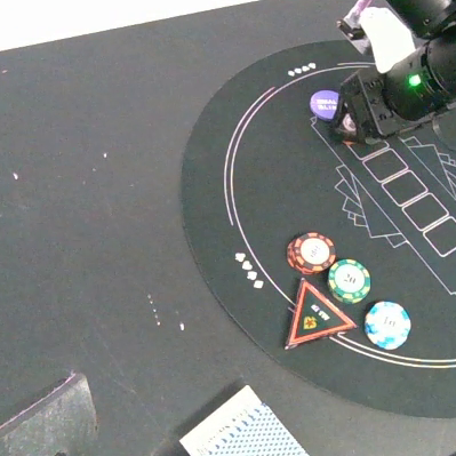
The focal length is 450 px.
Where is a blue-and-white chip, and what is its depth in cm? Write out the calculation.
Location: (388, 325)
Opposite edges: (388, 302), (388, 349)
Span in the image = 349 - 302 = 47 px
True span: about 4.3 cm
Distance = focal length * true span / span in the image = 450 * 4.3 / 47 = 41.2 cm
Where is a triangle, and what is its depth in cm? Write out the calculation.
Location: (317, 317)
Opposite edges: (294, 313), (355, 327)
Span in the image = sqrt((355 - 294)^2 + (327 - 313)^2) = 63 px
True span: about 5.7 cm
Distance = focal length * true span / span in the image = 450 * 5.7 / 63 = 40.7 cm
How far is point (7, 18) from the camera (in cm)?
52.6
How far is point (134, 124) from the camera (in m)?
0.488
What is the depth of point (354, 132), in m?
0.484
